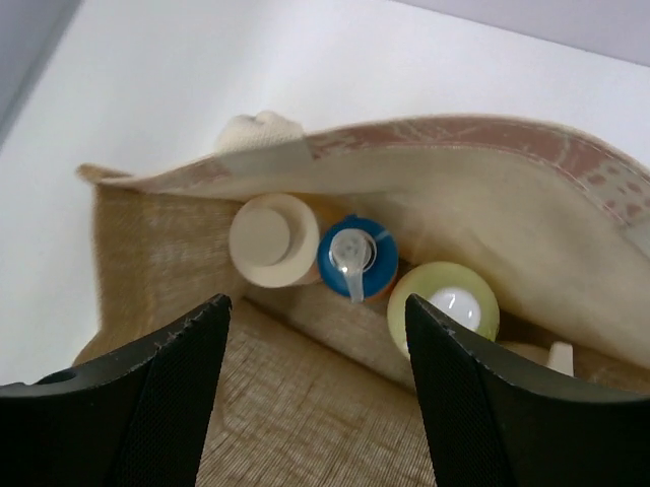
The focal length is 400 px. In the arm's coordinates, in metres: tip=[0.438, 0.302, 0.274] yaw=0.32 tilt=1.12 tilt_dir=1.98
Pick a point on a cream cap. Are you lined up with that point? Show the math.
Cream cap: pixel (272, 241)
Spot straight below the gripper: (362, 326)
Gap right in the image ≈ -0.050 m
Gap up in the image ≈ 0.050 m
Image right, in the arm's axes = (cos(yaw), sin(yaw)) = (cos(0.32), sin(0.32)) = (0.949, 0.315)
Image up, in the arm's axes = (-sin(yaw), cos(yaw)) = (-0.315, 0.949)
Move = gap right × image right + gap up × image up = -0.050 × (0.949, 0.315) + 0.050 × (-0.315, 0.949) = (-0.063, 0.032) m
Target = tip + move = (0.438, 0.302) + (-0.063, 0.032) = (0.375, 0.334) m
Distance to move = √((-0.063)² + 0.032²) = 0.071 m
Lined up (within 0.02 m)? 0.071 ≥ 0.02, so no
